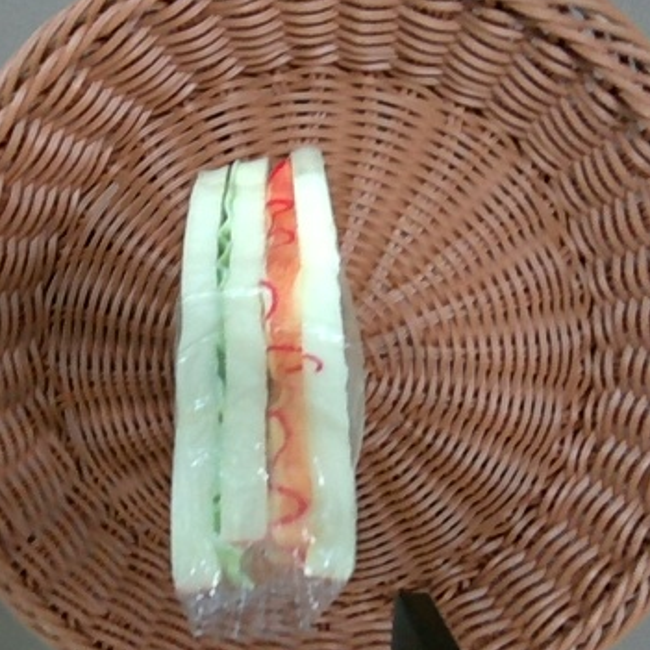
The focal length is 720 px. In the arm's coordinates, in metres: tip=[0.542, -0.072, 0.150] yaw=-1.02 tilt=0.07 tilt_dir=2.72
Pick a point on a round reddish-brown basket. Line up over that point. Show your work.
Round reddish-brown basket: pixel (545, 228)
Spot straight below the gripper: (197, 559)
Error right in the picture ≈ 0.122 m
Error up in the picture ≈ 0.081 m
Picture right, in the arm's axes = (cos(yaw), sin(yaw)) = (cos(-1.02), sin(-1.02)) = (0.523, -0.852)
Picture up, in the arm's axes = (-sin(yaw), cos(yaw)) = (0.852, 0.523)
Move = error right · picture right + error up · picture up = 0.122 · (0.523, -0.852) + 0.081 · (0.852, 0.523) = (0.133, -0.062) m
New position = tip + move = (0.542, -0.072) + (0.133, -0.062) = (0.675, -0.134) m
Distance to move = √(0.133² + (-0.062)²) = 0.147 m
Lined up to begin with (within 0.02 m)? 0.147 ≥ 0.02, so no
